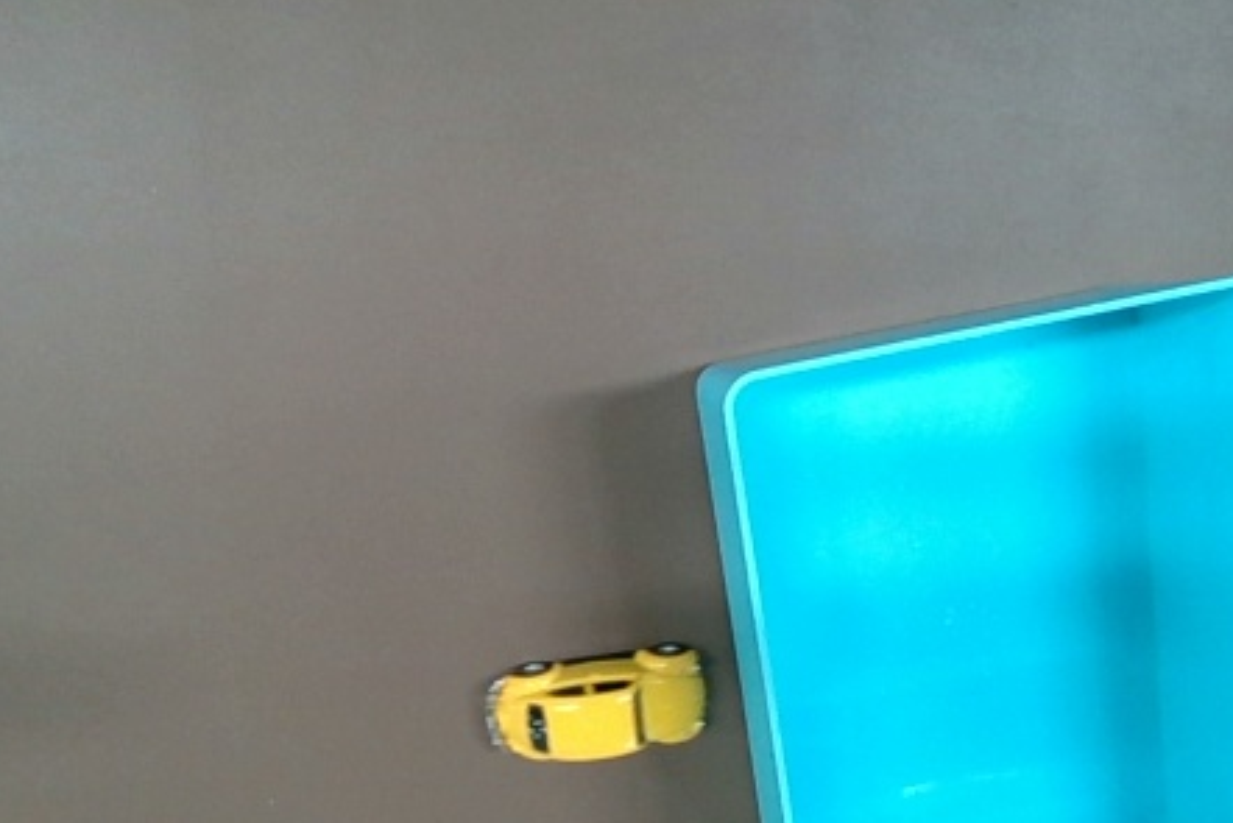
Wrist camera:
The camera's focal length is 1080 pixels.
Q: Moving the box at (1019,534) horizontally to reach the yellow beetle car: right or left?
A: left
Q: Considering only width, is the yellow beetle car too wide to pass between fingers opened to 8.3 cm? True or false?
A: false
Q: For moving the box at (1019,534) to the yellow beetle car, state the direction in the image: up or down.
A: down
